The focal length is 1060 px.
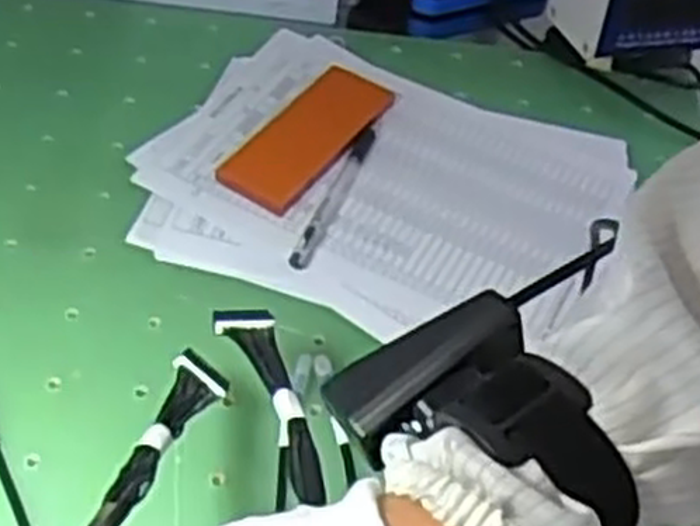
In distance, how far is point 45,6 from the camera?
0.82 meters

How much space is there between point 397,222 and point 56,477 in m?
0.28

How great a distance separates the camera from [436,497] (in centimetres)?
30.8

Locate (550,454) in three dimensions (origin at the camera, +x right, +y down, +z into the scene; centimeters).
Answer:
(5.6, 5.4, 31.0)

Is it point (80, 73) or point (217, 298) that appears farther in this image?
point (80, 73)

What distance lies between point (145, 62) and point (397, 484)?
0.56 m

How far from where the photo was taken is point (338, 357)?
0.65m

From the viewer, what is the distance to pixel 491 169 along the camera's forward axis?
771mm

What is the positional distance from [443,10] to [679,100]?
20.7cm

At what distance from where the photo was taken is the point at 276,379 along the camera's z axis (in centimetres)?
49.9

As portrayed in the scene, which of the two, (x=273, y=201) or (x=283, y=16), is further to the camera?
(x=283, y=16)

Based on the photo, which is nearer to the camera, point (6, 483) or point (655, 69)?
point (6, 483)

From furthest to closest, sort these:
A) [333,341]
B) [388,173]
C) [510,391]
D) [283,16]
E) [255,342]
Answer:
[283,16] → [388,173] → [333,341] → [255,342] → [510,391]

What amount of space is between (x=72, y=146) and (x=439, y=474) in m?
0.49

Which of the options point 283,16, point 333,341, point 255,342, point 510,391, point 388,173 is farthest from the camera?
point 283,16

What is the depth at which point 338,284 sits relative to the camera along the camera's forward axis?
671mm

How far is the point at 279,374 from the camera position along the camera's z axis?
1.634ft

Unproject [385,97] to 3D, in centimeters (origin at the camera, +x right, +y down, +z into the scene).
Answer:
(2.7, -12.4, 79.1)

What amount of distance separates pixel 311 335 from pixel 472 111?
0.25 m

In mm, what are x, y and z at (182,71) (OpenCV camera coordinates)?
(-129, -147, 801)

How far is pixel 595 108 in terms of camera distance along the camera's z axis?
2.729 feet

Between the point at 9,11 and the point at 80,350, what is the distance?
0.33 m

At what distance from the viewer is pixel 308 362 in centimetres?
62.8
